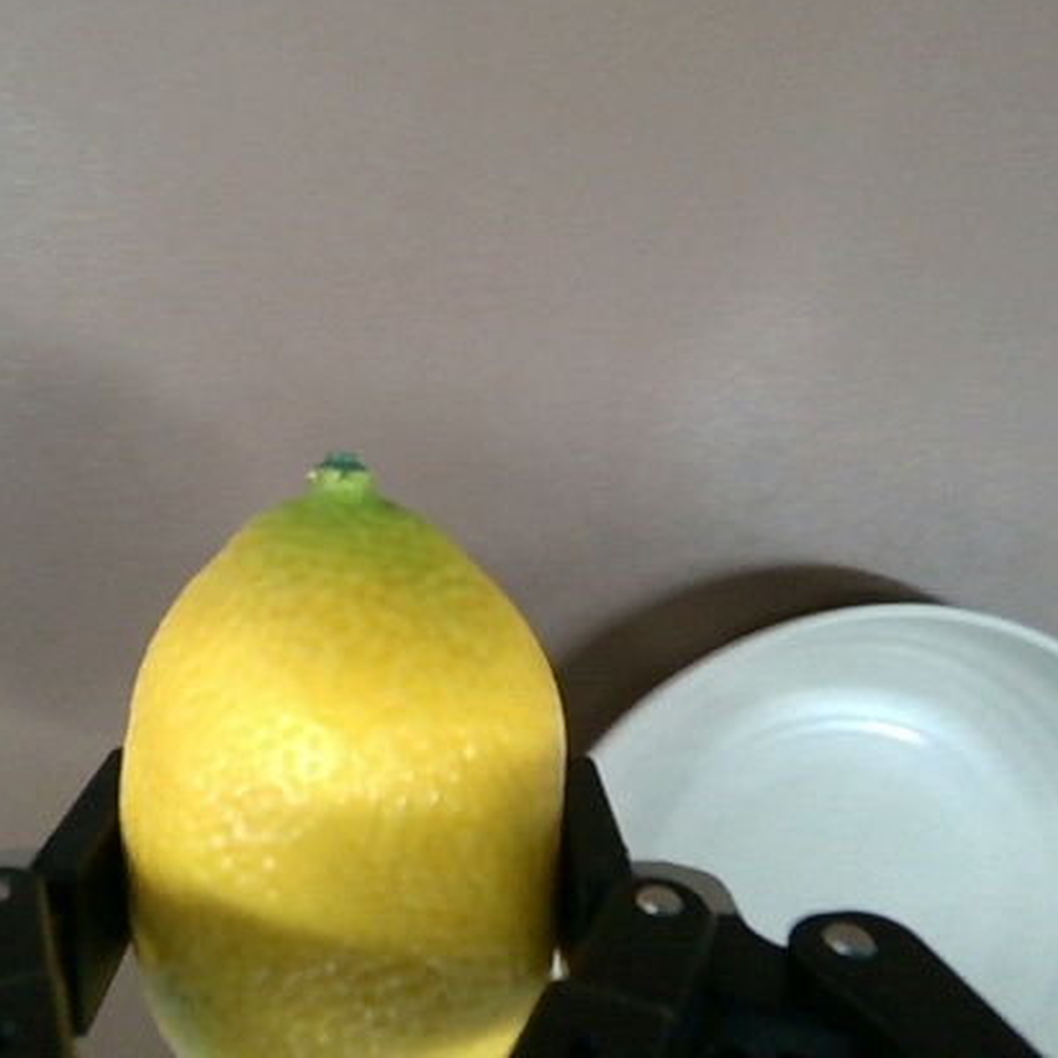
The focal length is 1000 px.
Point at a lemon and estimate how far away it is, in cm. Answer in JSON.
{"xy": [345, 763], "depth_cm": 12.0}
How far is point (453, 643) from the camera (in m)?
0.133
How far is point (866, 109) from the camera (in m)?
0.258
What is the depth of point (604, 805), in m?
0.139
